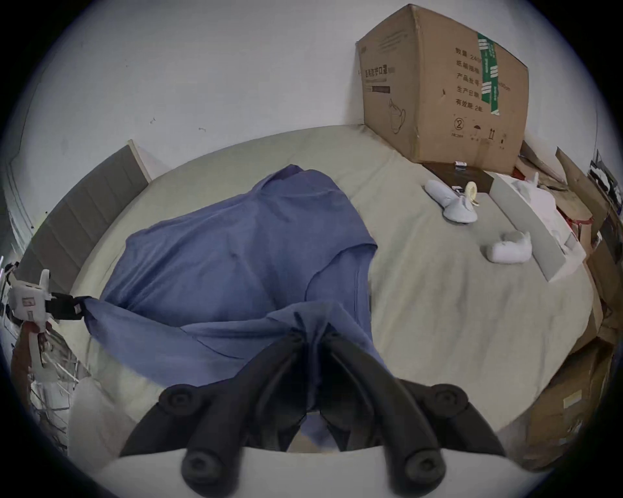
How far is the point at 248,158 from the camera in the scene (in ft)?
2.09

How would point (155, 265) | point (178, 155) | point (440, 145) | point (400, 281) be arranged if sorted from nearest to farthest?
point (400, 281) → point (155, 265) → point (440, 145) → point (178, 155)

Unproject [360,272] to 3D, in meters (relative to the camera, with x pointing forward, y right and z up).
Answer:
(0.209, 0.058, -0.027)

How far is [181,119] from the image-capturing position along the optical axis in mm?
740

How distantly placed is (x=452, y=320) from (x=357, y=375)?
18.5cm

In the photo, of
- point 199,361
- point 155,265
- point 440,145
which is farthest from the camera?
point 440,145

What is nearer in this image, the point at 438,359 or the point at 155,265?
the point at 438,359

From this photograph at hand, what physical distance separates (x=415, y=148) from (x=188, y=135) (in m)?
1.21

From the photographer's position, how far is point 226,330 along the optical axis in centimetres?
17.4

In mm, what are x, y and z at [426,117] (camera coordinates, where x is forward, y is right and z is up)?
(348, 311, 357)

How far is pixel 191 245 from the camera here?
271 millimetres

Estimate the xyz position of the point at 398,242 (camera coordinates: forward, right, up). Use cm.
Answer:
(25.6, 13.0, 1.1)

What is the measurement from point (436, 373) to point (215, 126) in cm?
128.6

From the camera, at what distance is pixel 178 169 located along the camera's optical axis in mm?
876

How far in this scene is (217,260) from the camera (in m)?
0.25

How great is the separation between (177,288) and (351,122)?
3.564 feet

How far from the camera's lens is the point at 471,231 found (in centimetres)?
24.9

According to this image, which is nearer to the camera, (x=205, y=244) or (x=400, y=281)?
(x=400, y=281)

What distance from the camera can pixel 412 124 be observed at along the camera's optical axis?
394 mm

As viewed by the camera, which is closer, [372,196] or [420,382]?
[420,382]

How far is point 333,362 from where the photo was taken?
0.07 meters

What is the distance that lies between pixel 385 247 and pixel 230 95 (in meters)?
1.09

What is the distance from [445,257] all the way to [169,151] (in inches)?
57.94
